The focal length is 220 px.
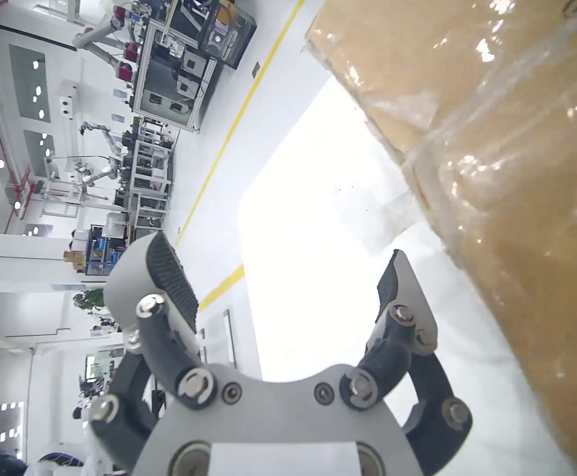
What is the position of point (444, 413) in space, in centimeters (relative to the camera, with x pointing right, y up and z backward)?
(4.9, -5.5, -6.4)

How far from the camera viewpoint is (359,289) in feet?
0.888

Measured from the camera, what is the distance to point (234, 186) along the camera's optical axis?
6.559 feet

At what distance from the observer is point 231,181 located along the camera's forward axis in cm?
207.0

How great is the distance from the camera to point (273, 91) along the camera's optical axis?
1.625 meters

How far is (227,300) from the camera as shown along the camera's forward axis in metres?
1.887

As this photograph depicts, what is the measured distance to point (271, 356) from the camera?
0.399 meters

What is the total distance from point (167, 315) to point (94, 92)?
6.325 m

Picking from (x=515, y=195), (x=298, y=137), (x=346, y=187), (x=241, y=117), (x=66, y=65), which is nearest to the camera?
(x=515, y=195)

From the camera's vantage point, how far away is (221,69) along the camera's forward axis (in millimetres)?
2563

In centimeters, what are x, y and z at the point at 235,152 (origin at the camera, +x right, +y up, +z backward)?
(-51.1, 82.1, -206.0)

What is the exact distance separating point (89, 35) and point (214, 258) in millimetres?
2956

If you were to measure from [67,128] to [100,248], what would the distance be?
102.74 inches

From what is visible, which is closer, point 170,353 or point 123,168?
point 170,353

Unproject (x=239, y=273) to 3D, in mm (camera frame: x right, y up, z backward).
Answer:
(-406, -294, -1779)

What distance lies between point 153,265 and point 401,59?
0.436ft

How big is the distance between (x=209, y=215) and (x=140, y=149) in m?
2.949

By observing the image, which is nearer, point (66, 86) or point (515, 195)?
point (515, 195)

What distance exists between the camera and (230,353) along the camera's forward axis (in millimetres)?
1740

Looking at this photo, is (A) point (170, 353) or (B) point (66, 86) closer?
(A) point (170, 353)

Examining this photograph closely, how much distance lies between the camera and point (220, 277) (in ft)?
6.735

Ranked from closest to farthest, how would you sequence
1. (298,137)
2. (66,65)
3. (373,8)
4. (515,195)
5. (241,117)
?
(515,195)
(373,8)
(298,137)
(241,117)
(66,65)

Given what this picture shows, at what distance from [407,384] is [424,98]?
0.255 m
